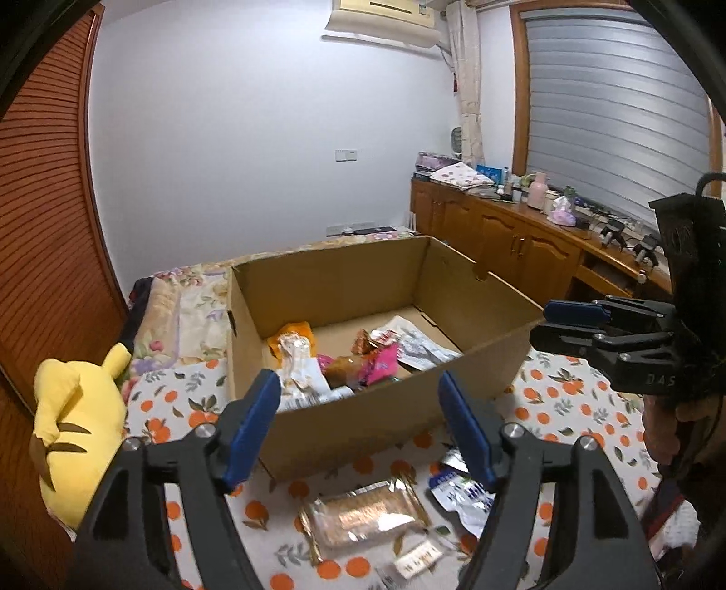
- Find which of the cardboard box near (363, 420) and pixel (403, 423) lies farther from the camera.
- Pixel (403, 423)
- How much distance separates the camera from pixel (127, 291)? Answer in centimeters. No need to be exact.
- About 168 cm
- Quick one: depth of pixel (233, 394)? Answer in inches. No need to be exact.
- About 7 in
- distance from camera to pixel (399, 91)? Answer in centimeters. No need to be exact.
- About 176 cm
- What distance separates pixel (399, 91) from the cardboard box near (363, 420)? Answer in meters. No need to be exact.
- About 2.38 m
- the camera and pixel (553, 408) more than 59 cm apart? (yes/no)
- No
